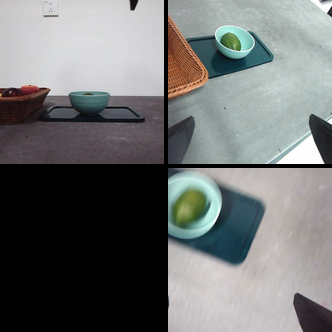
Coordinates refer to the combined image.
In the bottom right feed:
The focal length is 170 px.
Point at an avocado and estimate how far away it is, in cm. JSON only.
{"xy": [188, 207], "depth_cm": 33.0}
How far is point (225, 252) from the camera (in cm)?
36.6
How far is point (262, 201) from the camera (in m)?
0.385
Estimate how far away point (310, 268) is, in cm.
37.1
